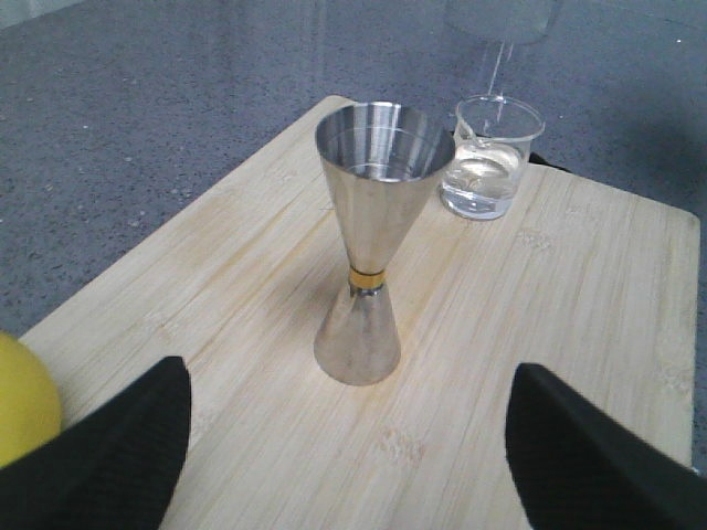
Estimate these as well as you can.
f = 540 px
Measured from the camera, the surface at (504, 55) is 0.561 metres away.
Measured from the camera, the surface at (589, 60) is 0.569 metres away.
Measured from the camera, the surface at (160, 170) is 0.367 metres away.
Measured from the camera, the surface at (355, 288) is 0.223 metres away.
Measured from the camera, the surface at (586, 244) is 0.324 metres away.
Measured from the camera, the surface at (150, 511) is 0.093 metres away.
